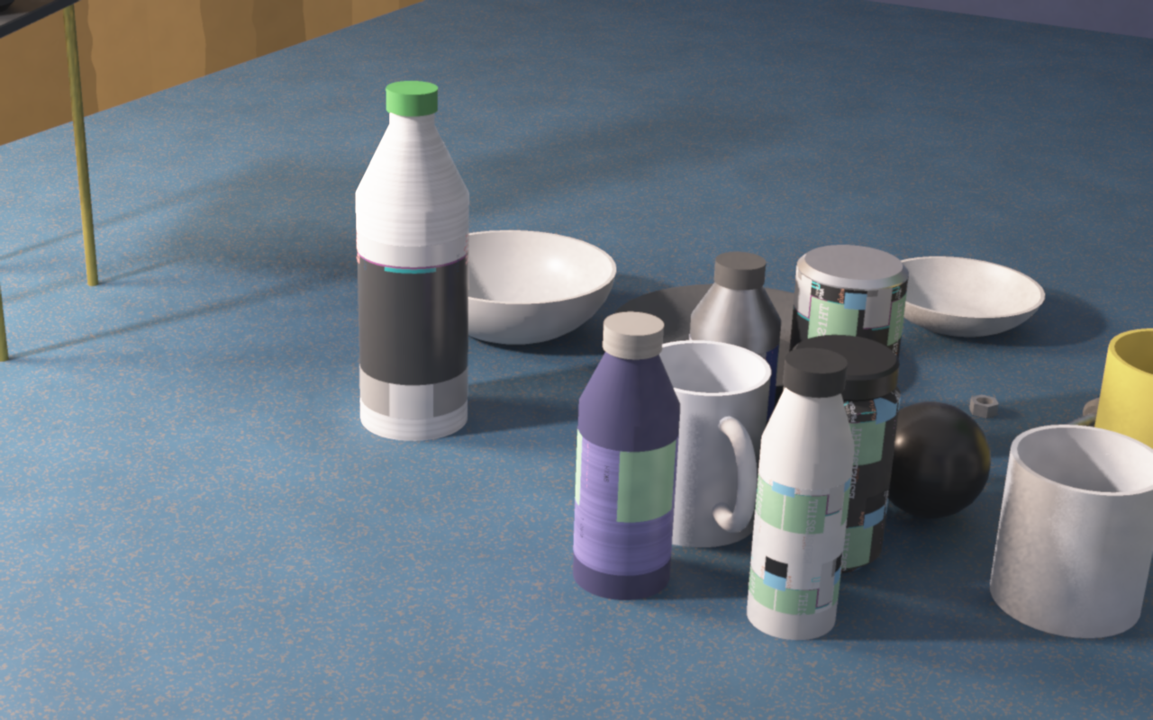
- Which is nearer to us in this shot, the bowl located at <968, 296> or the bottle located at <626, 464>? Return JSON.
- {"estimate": "bottle"}
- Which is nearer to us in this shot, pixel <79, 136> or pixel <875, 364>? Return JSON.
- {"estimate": "pixel <875, 364>"}
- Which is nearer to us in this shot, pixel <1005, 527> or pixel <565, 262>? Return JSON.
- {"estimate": "pixel <1005, 527>"}
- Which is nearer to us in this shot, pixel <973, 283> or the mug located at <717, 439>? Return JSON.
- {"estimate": "mug located at <717, 439>"}
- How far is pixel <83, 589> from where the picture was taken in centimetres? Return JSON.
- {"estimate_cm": 88.4}
